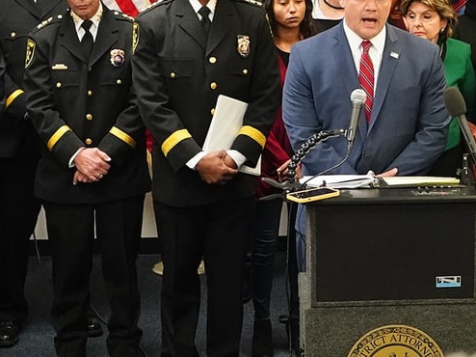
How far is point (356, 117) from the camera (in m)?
3.051
